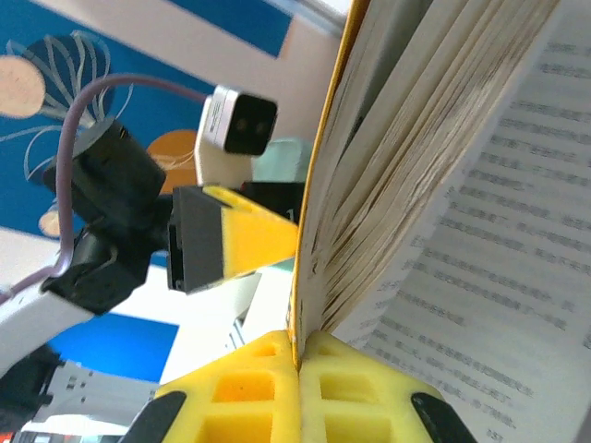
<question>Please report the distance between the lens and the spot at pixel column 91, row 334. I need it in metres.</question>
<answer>0.768 metres.</answer>
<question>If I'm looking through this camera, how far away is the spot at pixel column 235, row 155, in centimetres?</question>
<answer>26.8 centimetres.</answer>
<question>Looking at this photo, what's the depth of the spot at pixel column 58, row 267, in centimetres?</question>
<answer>30.9 centimetres.</answer>
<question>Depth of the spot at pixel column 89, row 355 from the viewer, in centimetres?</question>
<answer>78.6 centimetres.</answer>
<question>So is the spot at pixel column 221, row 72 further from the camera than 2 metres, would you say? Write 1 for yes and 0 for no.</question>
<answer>0</answer>
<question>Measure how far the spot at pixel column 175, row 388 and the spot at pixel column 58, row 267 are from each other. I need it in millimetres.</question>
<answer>304 millimetres.</answer>
